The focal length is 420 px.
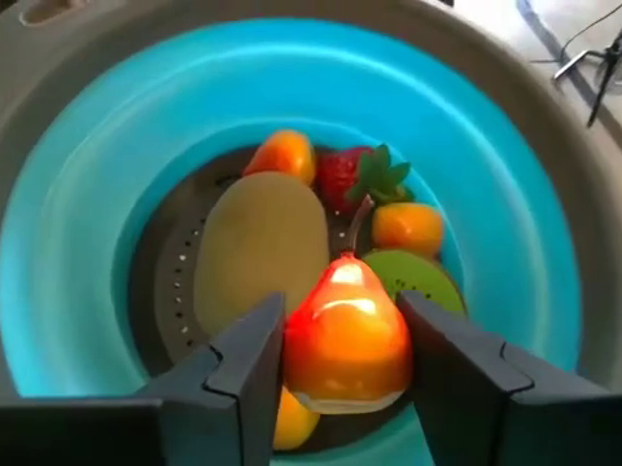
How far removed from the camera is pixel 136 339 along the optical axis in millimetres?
165

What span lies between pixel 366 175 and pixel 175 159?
82mm

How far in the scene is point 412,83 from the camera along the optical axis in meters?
0.170

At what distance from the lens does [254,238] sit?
5.80 inches

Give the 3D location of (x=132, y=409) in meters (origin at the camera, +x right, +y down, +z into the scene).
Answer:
(-0.015, 0.014, 0.034)

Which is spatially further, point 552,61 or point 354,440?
point 552,61

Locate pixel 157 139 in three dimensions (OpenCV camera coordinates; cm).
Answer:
(-6.2, -3.8, 16.7)

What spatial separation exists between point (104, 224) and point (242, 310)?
2.43 inches

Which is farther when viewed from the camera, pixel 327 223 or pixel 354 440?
pixel 327 223

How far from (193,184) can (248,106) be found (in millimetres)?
43

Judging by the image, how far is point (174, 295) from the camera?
177mm

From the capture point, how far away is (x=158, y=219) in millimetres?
184

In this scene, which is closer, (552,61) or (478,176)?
(478,176)

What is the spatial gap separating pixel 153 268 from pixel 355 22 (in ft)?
0.426

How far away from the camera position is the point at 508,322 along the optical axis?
0.476ft

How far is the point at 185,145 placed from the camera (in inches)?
7.02

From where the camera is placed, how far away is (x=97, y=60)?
0.456ft

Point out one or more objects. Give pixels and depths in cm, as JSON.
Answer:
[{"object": "blue bowl", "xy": [66, 246], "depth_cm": 13.7}, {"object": "strawberry", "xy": [353, 177], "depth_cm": 18.1}, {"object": "orange-red fruit", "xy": [347, 333], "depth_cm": 8.5}, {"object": "large brownish-green fruit", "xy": [262, 246], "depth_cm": 14.7}]
